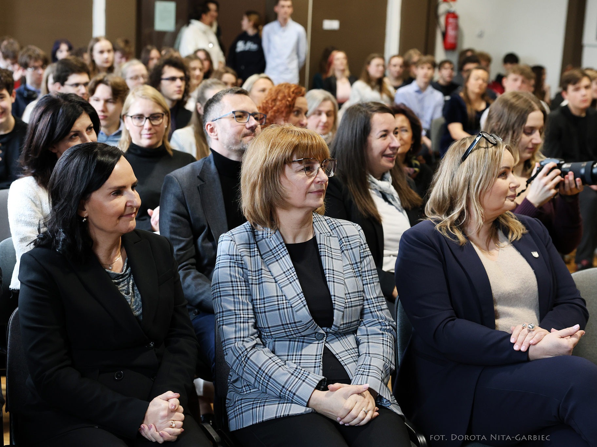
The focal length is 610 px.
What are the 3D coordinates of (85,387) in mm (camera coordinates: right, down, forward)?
(-538, 414, 1526)

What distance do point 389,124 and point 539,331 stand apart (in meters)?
1.27

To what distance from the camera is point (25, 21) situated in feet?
24.3

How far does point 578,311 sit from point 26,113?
3.82 meters

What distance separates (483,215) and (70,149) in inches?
49.5

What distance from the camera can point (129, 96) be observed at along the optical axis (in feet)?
10.4

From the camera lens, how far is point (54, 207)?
163 cm

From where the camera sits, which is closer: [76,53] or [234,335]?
[234,335]

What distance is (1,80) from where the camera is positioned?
3239 millimetres

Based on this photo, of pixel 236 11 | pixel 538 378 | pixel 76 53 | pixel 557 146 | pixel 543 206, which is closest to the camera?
pixel 538 378

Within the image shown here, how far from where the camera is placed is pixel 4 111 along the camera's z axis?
10.9 ft

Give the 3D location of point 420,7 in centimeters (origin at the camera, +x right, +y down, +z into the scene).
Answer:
(201, -357, 1004)

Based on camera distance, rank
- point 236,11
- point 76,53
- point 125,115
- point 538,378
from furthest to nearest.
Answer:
1. point 236,11
2. point 76,53
3. point 125,115
4. point 538,378

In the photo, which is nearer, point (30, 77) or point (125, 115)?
point (125, 115)

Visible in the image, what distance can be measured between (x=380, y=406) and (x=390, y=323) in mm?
272

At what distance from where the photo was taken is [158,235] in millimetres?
1820

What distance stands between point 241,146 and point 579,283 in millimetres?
1394

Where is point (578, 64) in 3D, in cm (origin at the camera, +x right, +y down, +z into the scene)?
(467, -265, 1023)

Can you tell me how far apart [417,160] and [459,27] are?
800 centimetres

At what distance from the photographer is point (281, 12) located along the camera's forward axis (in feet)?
27.1

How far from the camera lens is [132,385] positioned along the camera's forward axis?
161 cm

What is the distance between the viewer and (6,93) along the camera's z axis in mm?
3298
